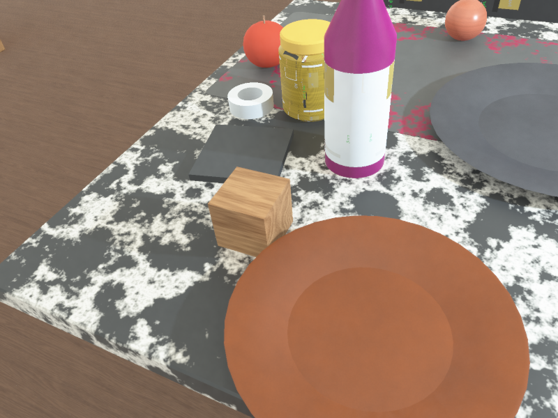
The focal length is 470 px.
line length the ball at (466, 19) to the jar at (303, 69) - 29.3 cm
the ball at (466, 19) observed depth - 65.0 cm
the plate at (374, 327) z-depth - 35.2 cm
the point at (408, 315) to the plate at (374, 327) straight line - 2.9 cm
